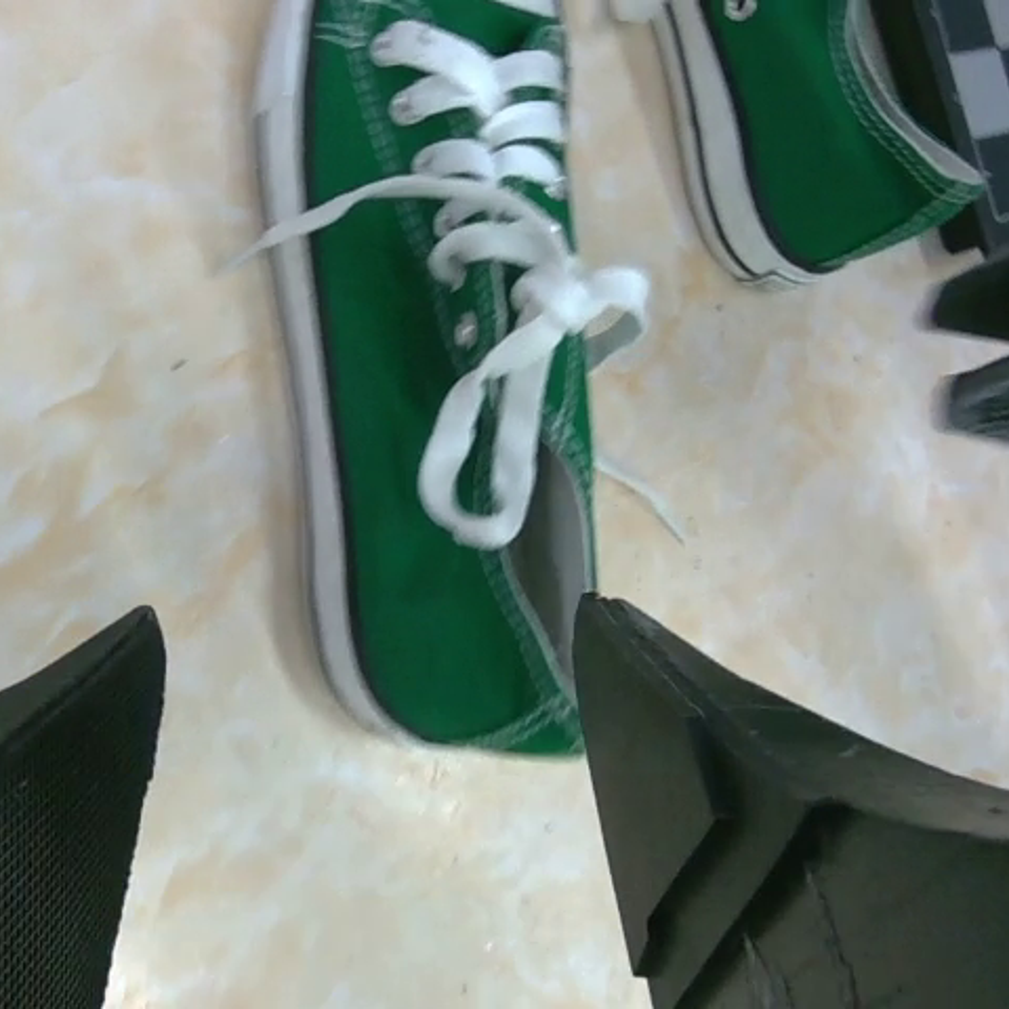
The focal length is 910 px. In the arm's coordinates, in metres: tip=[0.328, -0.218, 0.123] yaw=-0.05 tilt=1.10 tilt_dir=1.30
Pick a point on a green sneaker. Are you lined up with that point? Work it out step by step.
Green sneaker: at (442, 299)
Spot straight below the gripper: (222, 640)
Error right in the picture: about 0.042 m
Error up in the picture: about 0.086 m
Picture right, in the arm's axes = (cos(yaw), sin(yaw)) = (cos(-0.05), sin(-0.05)) = (0.999, -0.050)
Picture up, in the arm's axes = (-sin(yaw), cos(yaw)) = (0.050, 0.999)
Move = error right * picture right + error up * picture up = 0.042 * (0.999, -0.050) + 0.086 * (0.050, 0.999) = (0.046, 0.084) m
Target = tip + move = (0.328, -0.218) + (0.046, 0.084) = (0.374, -0.134) m
Length of the move = sqrt(0.046^2 + 0.084^2) = 0.096 m
Lined up (within 0.02 m)? 0.096 >= 0.02, so no
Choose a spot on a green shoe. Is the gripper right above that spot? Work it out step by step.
Green shoe: at (827, 179)
Spot straight below the gripper: (222, 640)
Error right in the picture: about 0.181 m
Error up in the picture: about 0.151 m
Picture right, in the arm's axes = (cos(yaw), sin(yaw)) = (cos(-0.05), sin(-0.05)) = (0.999, -0.050)
Picture up, in the arm's axes = (-sin(yaw), cos(yaw)) = (0.050, 0.999)
Move = error right * picture right + error up * picture up = 0.181 * (0.999, -0.050) + 0.151 * (0.050, 0.999) = (0.188, 0.142) m
Target = tip + move = (0.328, -0.218) + (0.188, 0.142) = (0.516, -0.076) m
Length of the move = sqrt(0.188^2 + 0.142^2) = 0.236 m
Lined up (within 0.02 m)? 0.236 >= 0.02, so no
